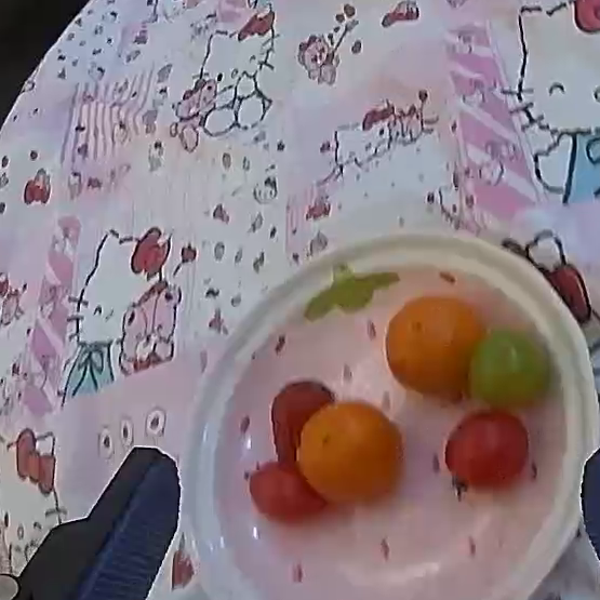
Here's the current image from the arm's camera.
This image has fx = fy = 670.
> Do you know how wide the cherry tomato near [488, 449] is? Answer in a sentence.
That'd be about 3.2 centimetres.
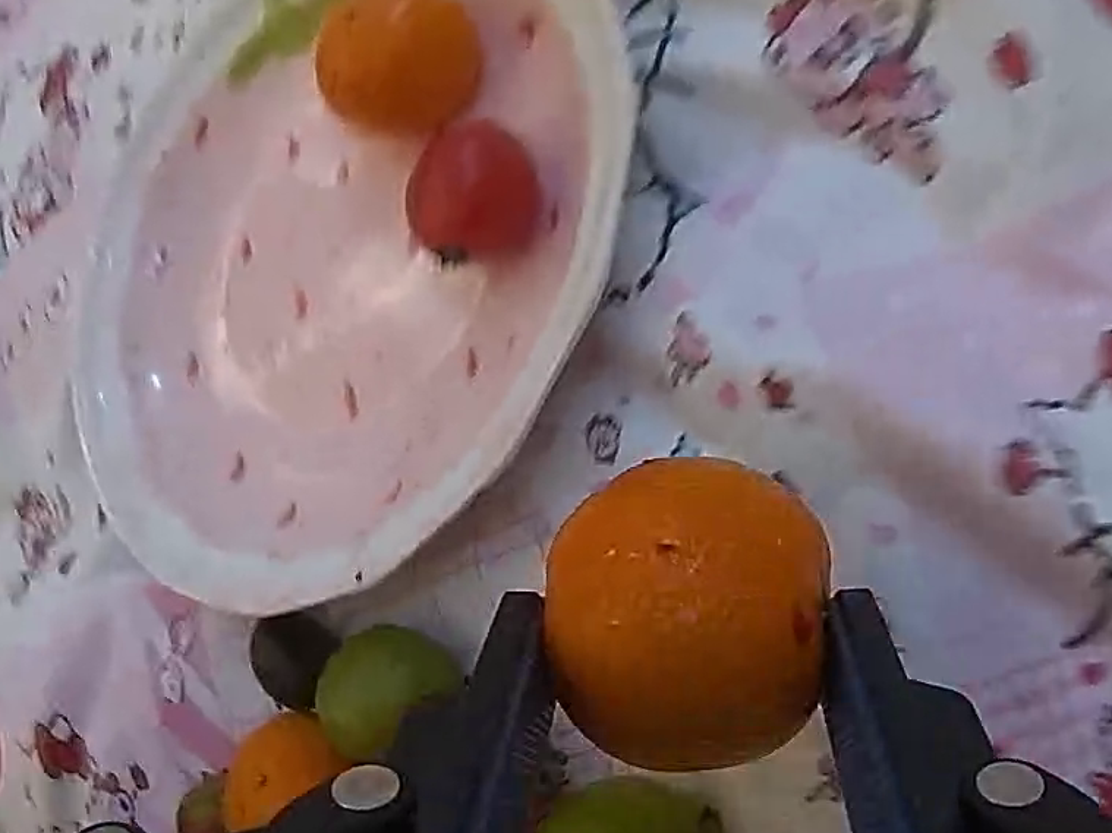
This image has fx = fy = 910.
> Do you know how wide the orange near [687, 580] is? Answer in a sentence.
That'd be about 3.5 centimetres.
